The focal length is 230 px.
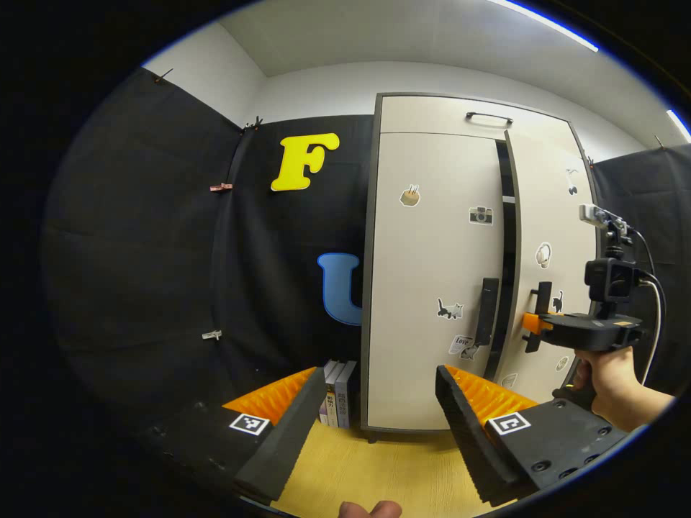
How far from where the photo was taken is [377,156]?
0.43 metres

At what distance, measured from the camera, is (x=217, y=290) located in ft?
2.86

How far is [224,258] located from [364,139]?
80.3cm

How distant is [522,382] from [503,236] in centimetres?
37.7

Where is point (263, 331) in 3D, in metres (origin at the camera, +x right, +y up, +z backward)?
(-0.366, -0.352, -0.921)

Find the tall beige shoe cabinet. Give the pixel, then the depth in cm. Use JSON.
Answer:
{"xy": [425, 237], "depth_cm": 41.2}

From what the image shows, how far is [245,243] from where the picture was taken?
0.90 metres

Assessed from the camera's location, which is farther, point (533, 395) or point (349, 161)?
point (349, 161)

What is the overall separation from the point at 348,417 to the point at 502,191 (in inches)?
32.40

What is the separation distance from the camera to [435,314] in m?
0.41

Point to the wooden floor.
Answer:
(367, 467)

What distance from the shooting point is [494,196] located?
1.231 ft

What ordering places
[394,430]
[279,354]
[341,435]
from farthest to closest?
[279,354], [341,435], [394,430]

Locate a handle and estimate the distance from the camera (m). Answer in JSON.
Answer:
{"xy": [489, 116], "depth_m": 0.367}

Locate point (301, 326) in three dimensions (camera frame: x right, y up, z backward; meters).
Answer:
(-0.185, -0.306, -0.887)

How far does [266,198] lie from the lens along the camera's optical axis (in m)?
0.92

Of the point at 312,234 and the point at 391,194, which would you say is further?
the point at 312,234

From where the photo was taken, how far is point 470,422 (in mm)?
61

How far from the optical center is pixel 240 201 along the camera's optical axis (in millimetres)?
905

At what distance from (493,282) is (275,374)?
0.99m
